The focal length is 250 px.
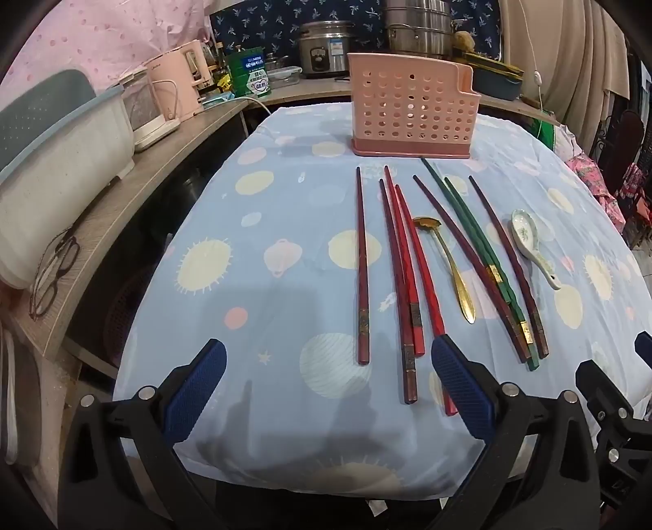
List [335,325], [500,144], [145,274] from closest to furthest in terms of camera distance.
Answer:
[335,325], [500,144], [145,274]

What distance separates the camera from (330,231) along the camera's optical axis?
0.234 metres

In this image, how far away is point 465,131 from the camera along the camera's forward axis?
285mm

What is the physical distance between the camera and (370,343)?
0.534 ft

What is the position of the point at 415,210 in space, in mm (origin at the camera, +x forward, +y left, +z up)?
(243, -91, 56)

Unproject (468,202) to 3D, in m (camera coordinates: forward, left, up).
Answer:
(0.246, -0.160, 0.071)

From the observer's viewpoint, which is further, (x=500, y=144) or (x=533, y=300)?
(x=500, y=144)

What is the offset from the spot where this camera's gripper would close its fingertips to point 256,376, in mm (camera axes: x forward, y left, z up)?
(24, 47, -41)

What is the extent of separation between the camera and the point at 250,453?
4.73 inches

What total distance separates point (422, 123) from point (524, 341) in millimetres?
284

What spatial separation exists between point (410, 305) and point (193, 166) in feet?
2.103

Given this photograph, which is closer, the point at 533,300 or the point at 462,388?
the point at 462,388

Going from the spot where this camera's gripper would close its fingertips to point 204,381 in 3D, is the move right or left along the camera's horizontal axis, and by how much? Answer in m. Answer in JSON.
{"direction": "left", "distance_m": 0.050}

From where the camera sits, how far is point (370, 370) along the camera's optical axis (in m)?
0.151

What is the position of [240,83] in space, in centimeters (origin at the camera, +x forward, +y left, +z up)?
(60.6, 27.3, 57.1)

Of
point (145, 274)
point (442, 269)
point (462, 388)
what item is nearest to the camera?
point (462, 388)

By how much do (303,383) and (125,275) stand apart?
24.53 inches

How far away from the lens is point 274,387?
14.9 cm

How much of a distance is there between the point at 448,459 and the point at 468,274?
0.478ft

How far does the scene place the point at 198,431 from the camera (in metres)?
0.129

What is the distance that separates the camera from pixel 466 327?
0.524ft

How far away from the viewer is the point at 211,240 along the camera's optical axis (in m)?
0.246

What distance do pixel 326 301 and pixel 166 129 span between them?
61.1 cm

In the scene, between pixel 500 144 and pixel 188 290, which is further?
pixel 500 144

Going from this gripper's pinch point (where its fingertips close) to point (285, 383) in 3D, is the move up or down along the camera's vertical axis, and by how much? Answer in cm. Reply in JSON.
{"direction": "down", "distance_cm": 4.3}

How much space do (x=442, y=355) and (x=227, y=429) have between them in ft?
0.460

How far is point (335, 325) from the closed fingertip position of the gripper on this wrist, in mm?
45
